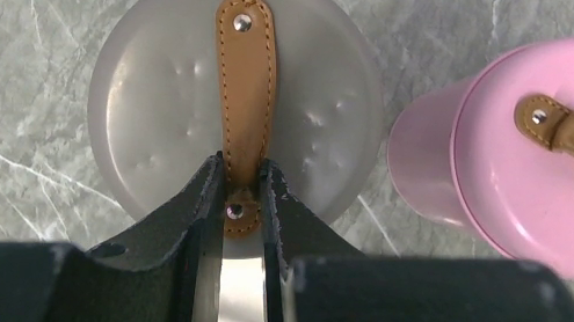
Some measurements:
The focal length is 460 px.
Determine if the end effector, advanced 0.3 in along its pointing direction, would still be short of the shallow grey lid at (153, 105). yes
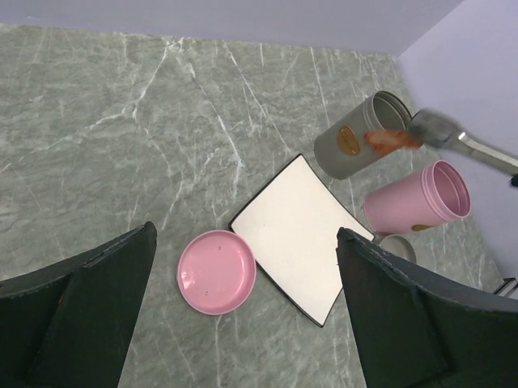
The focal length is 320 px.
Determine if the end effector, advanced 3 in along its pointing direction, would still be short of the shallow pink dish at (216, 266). yes
